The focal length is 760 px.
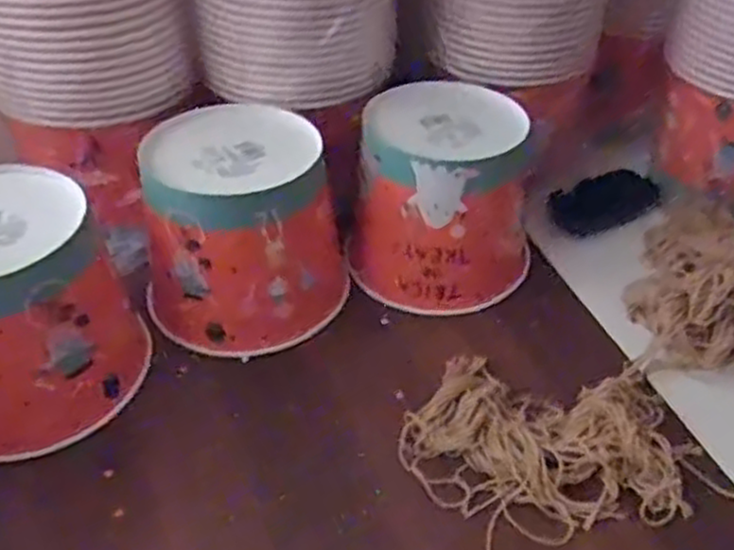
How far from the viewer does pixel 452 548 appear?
0.466m

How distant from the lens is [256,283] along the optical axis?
0.566 metres

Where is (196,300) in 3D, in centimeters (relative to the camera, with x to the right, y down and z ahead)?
(-12.6, 1.9, 56.7)

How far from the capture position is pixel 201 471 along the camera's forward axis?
1.688 ft

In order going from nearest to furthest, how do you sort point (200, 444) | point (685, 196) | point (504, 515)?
point (504, 515) < point (200, 444) < point (685, 196)

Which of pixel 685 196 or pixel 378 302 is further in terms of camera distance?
pixel 685 196

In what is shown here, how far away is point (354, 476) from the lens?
1.664 ft

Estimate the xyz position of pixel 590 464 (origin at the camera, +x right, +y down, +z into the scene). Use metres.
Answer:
(0.147, 0.124, 0.490)

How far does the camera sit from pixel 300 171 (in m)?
0.544

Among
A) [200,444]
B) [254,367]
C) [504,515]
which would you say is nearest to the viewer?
[504,515]

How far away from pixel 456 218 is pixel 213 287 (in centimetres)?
19.1

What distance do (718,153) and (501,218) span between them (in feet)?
0.822

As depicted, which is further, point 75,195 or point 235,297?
point 235,297

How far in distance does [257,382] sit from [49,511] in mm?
162

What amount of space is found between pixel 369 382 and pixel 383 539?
13.2 cm

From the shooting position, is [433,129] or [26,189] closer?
[26,189]

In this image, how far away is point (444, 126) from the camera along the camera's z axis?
0.607m

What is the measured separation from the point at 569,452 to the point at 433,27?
38.6 cm

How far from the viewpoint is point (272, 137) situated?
58.5cm

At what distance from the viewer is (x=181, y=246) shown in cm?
54.9

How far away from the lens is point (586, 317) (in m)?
0.634

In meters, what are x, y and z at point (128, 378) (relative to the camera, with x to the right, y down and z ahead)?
(-0.174, 0.076, 0.562)

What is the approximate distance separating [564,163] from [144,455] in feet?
1.526
